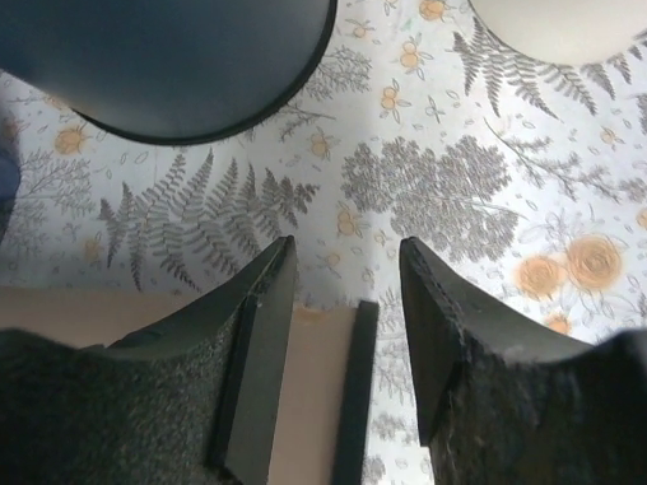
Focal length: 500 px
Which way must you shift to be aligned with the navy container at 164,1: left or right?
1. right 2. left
2
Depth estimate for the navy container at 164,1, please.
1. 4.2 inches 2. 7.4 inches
2
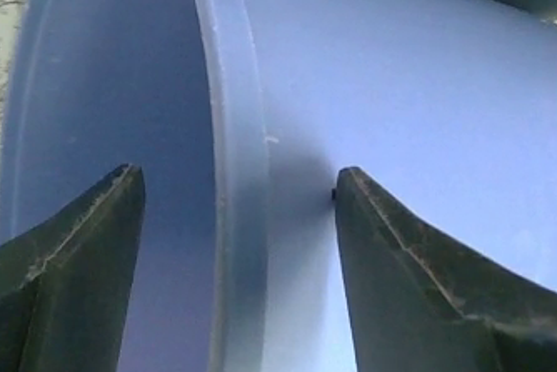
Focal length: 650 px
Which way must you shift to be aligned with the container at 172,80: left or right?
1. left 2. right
1
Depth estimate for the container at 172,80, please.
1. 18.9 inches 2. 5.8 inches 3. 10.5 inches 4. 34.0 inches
3
